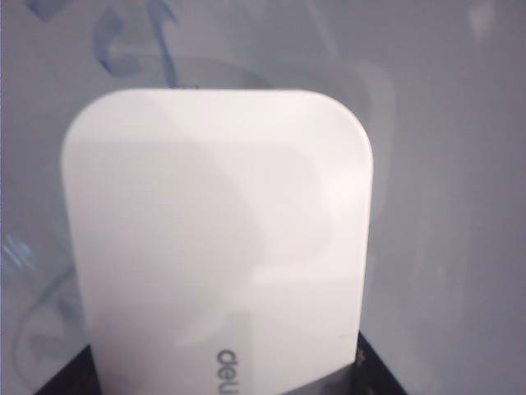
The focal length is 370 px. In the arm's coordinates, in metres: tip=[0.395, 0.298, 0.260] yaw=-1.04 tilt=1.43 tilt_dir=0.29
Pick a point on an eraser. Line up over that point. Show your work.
Eraser: at (218, 239)
Spot straight below the gripper: (232, 341)
Error right in the image ≈ -0.025 m
Error up in the image ≈ 0.011 m
Image right, in the arm's axes = (cos(yaw), sin(yaw)) = (cos(-1.04), sin(-1.04)) = (0.506, -0.862)
Image up, in the arm's axes = (-sin(yaw), cos(yaw)) = (0.862, 0.506)
Move = error right · image right + error up · image up = -0.025 · (0.506, -0.862) + 0.011 · (0.862, 0.506) = (-0.003, 0.027) m
New position = tip + move = (0.395, 0.298) + (-0.003, 0.027) = (0.392, 0.325) m
Length of the move = √((-0.003)² + 0.027²) = 0.027 m
Lined up before the move (within 0.02 m)? 0.027 ≥ 0.02, so no
